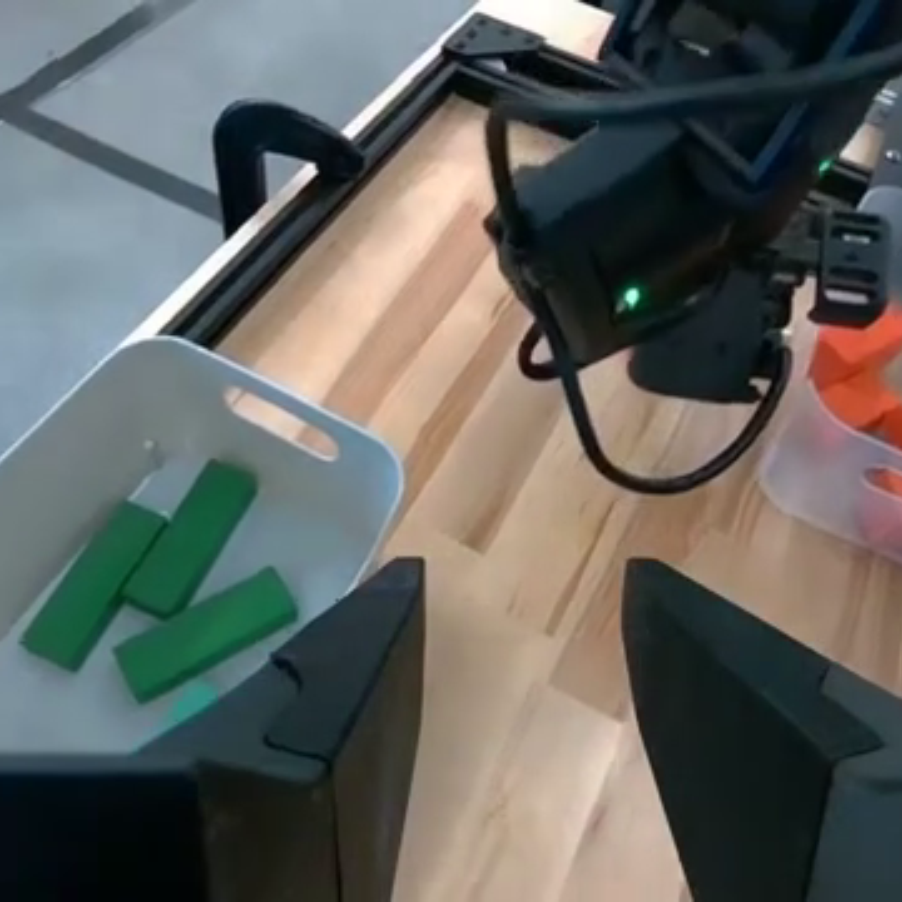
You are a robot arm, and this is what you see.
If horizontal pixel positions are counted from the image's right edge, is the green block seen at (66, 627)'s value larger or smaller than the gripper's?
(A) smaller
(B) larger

B

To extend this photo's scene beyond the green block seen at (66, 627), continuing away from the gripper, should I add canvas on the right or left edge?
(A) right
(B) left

B

